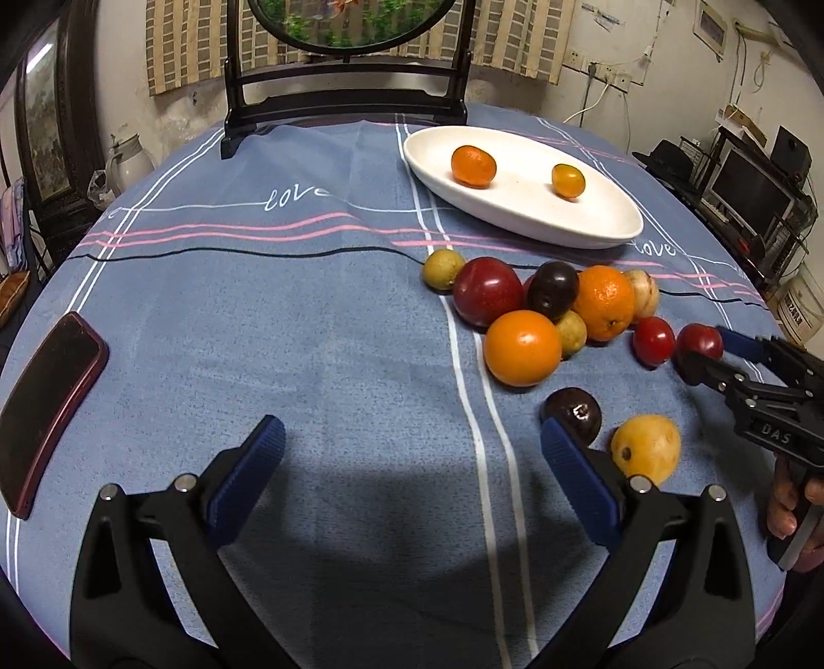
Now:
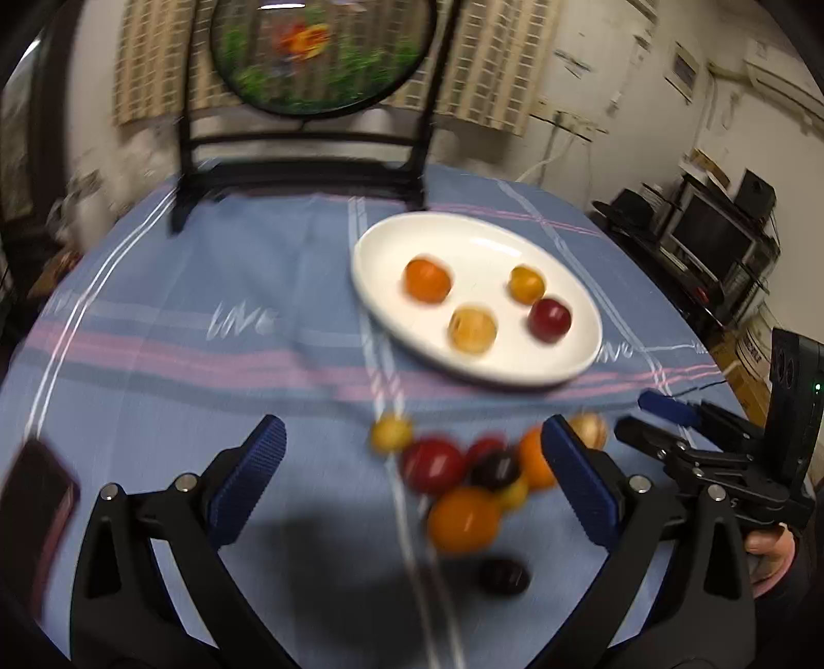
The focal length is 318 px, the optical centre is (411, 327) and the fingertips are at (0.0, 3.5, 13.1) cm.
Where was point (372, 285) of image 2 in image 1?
[421, 164]
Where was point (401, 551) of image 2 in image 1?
[454, 378]
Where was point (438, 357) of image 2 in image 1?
[487, 212]
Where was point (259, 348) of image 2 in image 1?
[313, 215]
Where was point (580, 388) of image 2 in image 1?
[629, 264]
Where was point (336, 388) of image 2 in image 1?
[390, 238]
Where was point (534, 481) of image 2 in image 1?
[592, 328]
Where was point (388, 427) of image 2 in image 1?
[441, 255]
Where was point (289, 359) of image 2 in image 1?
[344, 218]
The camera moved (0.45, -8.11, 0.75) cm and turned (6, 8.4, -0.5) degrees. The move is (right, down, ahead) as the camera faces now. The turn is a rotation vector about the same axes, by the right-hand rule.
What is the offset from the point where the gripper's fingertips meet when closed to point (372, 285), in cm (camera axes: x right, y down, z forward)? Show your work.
In image 1: (421, 164)
Lens distortion: too large to triangulate
Estimated depth ≈ 26.9 cm
Right of the camera = (x - centre x) · depth / focal length = (372 - 411) · 26.9 / 318 = -3.3 cm
Down from the camera = (y - centre y) · depth / focal length = (285 - 327) · 26.9 / 318 = -3.6 cm
From the fingertips = (right, down, depth) - fingertips = (-3.3, -3.6, 26.9) - (0.0, 3.5, 13.1) = (-3.3, -7.1, 13.8) cm
Between the fingers? no
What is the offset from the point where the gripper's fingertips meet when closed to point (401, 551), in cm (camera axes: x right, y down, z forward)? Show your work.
In image 1: (454, 378)
Lens distortion: too large to triangulate
Estimated depth ≈ 14.2 cm
Right of the camera ≈ -0.6 cm
Down from the camera ≈ 12.3 cm
From the fingertips = (right, down, depth) - fingertips = (-0.6, 12.3, 14.2) - (0.0, 3.5, 13.1) = (-0.6, 8.8, 1.1) cm
Between the fingers? no
